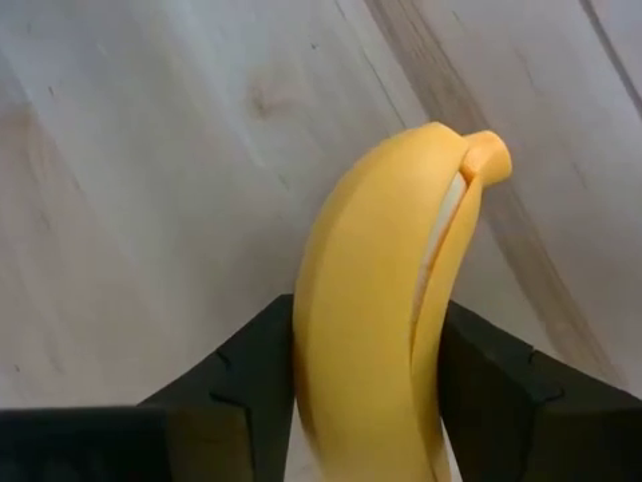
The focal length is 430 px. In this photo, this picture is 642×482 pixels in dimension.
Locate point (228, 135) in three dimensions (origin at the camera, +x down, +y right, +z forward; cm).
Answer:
(-2.7, -2.4, 11.2)

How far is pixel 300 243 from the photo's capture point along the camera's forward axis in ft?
0.369

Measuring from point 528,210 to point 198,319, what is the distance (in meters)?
0.089

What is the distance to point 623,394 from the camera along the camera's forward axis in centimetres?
6.2

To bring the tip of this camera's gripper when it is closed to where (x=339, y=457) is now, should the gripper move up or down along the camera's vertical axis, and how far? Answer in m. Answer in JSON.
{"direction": "down", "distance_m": 0.022}

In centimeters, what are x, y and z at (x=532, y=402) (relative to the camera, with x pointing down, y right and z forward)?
(2.3, 3.0, 6.0)

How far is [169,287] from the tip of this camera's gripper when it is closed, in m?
0.054

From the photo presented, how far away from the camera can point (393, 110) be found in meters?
0.107

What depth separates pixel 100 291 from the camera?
0.119m

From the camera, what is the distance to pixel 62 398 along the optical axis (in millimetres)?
123

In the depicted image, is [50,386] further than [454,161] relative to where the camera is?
Yes

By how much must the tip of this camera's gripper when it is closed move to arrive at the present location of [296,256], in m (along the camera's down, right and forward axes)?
(-0.014, -0.019, 0.004)

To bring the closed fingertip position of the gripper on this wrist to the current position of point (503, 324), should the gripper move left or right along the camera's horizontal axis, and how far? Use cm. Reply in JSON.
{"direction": "right", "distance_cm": 3.3}

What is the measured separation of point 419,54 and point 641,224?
0.222ft

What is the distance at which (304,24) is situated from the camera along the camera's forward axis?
0.353ft

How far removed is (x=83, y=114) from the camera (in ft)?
0.380

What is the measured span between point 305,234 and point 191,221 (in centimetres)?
3.0

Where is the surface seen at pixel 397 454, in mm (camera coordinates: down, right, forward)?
(39, 14, 79)

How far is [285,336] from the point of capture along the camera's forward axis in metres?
0.083

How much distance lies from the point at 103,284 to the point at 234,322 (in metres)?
0.038

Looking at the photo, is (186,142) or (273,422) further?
(186,142)

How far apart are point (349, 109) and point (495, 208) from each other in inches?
1.71

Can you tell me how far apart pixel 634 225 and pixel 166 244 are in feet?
0.386

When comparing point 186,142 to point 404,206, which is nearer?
point 404,206

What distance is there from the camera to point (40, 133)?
11.8cm
